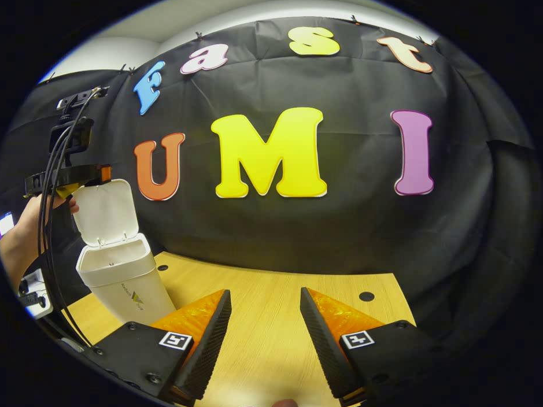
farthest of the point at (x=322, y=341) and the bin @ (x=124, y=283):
the bin @ (x=124, y=283)
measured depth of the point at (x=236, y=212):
633 mm
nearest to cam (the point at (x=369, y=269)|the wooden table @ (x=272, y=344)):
the wooden table @ (x=272, y=344)
